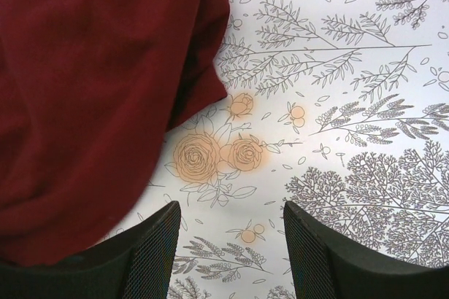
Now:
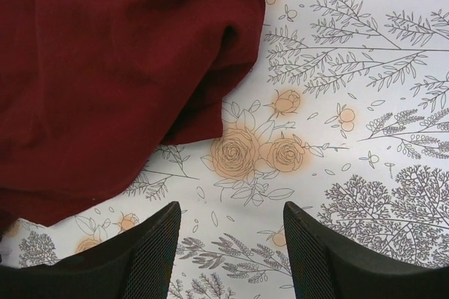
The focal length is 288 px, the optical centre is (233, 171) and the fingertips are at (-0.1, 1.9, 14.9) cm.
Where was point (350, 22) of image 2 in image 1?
[291, 27]
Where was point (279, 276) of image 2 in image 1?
[251, 271]
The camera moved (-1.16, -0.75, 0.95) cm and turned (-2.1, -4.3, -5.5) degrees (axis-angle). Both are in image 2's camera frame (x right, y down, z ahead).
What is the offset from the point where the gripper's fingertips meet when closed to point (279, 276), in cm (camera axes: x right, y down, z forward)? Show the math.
In image 1: (251, 271)
Lens distortion: small
Without the rotation = (251, 271) rotated by (2.1, 4.3, 5.5) degrees = (263, 262)
Parallax in x = 263 - 279 = -16 px
Pixels from centre = 263 - 233 = 30 px
Depth = (focal length * move right - pixels from centre * move ahead) / parallax = (288 * (-1.16) - 30 * 0.95) / (-16) = (-334.08 - 28.5) / (-16) = -362.58 / (-16) = 22.7 cm
Right of the camera = (x - centre x) * depth / focal length = (279 - 233) * 22.7 / 288 = 3.6 cm
Down from the camera = (y - centre y) * depth / focal length = (276 - 171) * 22.7 / 288 = 8.3 cm
From the fingertips = (right, down, depth) - fingertips = (3.6, 8.3, 22.7) - (-0.1, 1.9, 14.9) = (3.7, 6.4, 7.8) cm
Between the fingers? no
